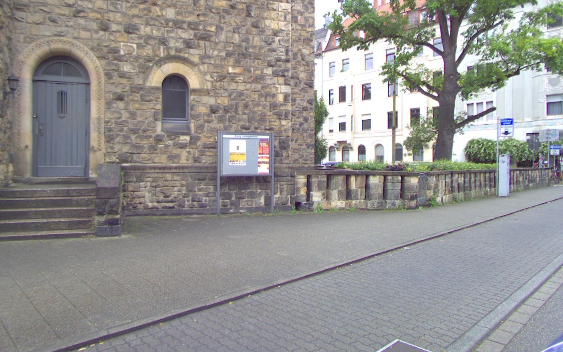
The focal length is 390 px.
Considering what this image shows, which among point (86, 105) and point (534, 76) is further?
point (534, 76)

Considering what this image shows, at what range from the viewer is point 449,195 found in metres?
13.8

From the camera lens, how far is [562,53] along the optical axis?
897 inches

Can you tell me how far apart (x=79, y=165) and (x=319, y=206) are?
20.2 feet

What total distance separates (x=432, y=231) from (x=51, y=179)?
822 cm

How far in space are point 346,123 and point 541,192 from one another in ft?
103

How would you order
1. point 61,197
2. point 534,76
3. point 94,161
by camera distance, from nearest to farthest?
1. point 61,197
2. point 94,161
3. point 534,76

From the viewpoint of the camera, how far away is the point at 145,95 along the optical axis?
8.80m

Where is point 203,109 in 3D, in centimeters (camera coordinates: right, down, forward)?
(-194, -160, 942)

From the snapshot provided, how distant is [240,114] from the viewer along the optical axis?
32.1 feet

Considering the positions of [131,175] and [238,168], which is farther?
[238,168]

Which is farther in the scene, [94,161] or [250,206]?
[250,206]

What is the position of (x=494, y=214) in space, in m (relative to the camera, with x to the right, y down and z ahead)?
(5.67, 0.99, 11.02)

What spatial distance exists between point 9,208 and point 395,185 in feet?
31.4

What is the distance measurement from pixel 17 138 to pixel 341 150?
45.1m

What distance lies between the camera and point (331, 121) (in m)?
52.0

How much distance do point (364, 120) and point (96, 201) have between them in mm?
47614

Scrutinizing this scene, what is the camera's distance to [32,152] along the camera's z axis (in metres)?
8.21

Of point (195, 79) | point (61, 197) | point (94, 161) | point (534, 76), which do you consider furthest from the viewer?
point (534, 76)

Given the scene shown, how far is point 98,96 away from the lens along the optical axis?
8470 mm

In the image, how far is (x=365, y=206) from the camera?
11182 mm

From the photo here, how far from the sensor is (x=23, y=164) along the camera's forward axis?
7.92 metres

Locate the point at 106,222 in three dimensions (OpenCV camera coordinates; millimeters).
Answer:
(-3070, 796, 6541)
